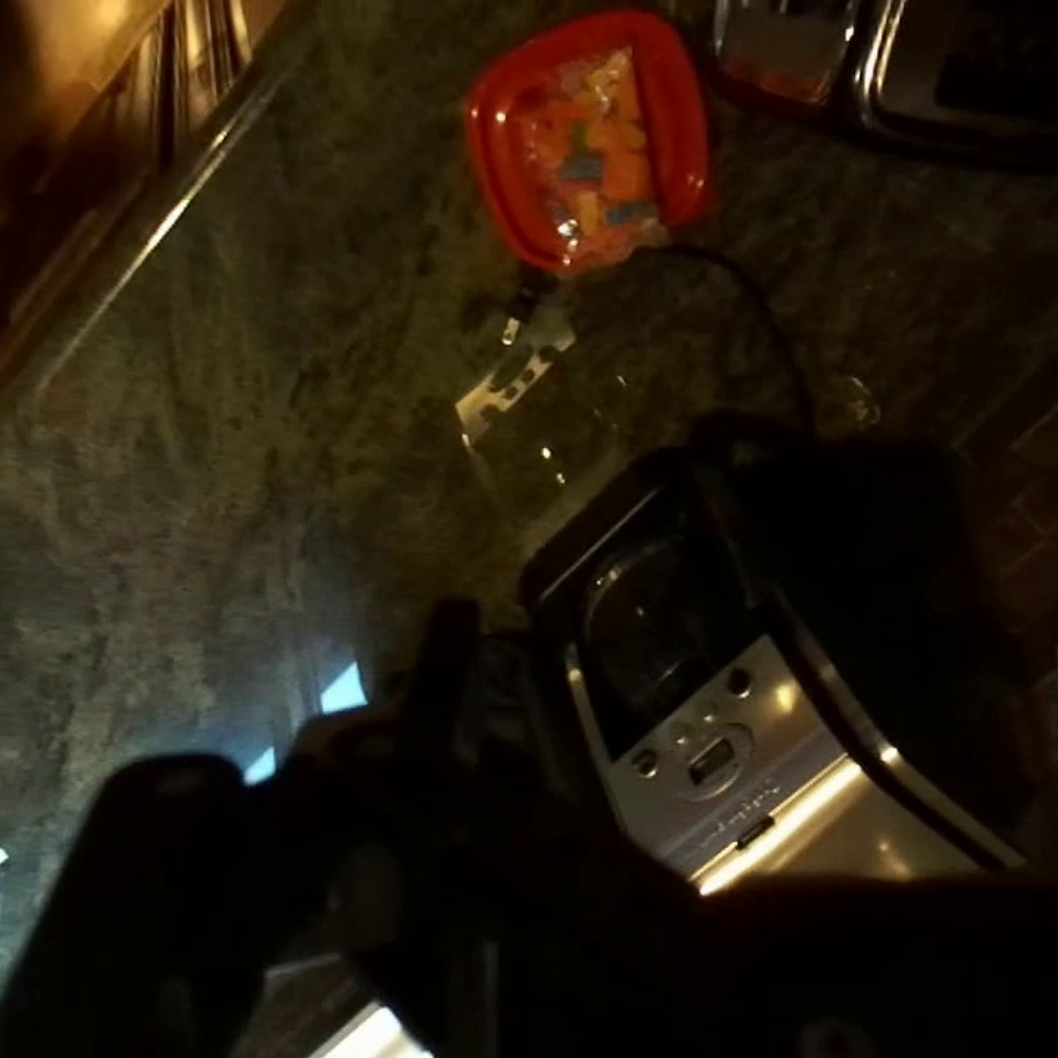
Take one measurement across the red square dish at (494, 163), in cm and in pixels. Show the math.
True size ≈ 16.2 cm
Opposite edges: (480, 186), (702, 97)
Apparent size = √((702 − 480)² + (186 − 97)²) = 239 px
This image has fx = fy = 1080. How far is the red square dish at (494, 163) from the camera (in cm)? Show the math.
Distance from the camera = focal length × true size ÷ apparent size = 1080 × 16.2 ÷ 239 = 73.2 cm
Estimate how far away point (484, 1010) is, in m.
0.099
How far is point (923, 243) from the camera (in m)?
0.868
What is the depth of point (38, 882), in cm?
101.1
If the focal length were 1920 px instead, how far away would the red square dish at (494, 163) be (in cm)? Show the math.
Distance from the camera = focal length × true size ÷ apparent size = 1920 × 16.2 ÷ 239 = 130.1 cm
